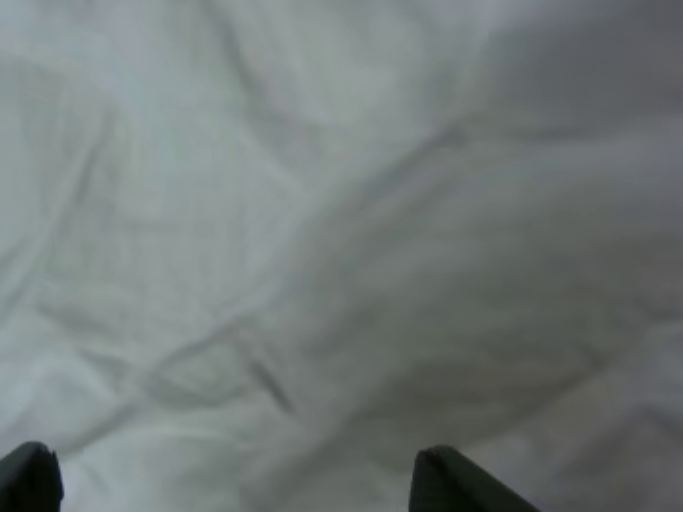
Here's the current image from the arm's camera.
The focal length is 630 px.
What distance is the cloth located at (259, 191) from the camera at, in inches? No need to be exact. Number only.
8
What distance is the spot at pixel (329, 111) from the camera at, in inches? No need to be exact. Number only.
7
what depth is the spot at pixel (152, 302) at
(in inches) No need to be exact. Number only.
9
does the camera sit more than 10 in from the spot at pixel (431, 403)
Yes or no?
no
distance from camera to the spot at pixel (586, 74), in inches? No need to be exact. Number only.
6
